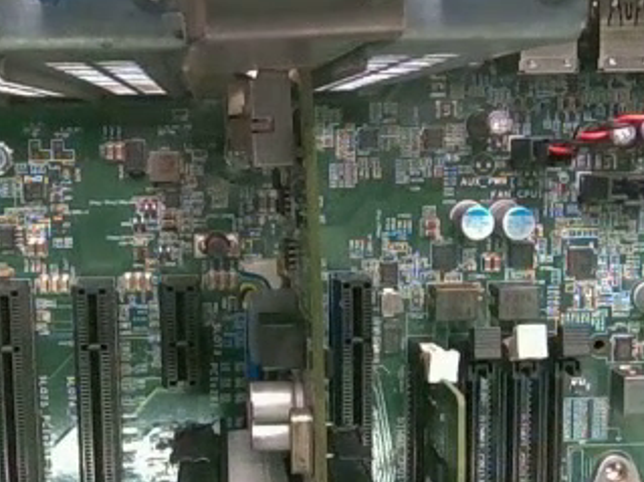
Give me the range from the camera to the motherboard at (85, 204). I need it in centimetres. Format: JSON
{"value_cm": 18.5}
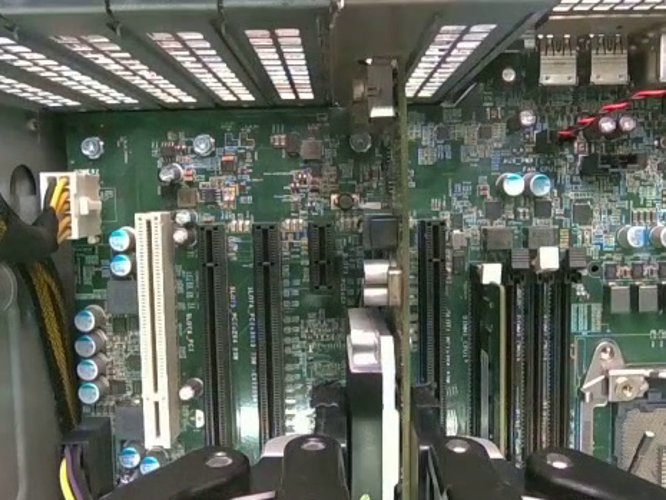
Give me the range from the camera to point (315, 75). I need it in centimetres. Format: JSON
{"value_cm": 15.7}
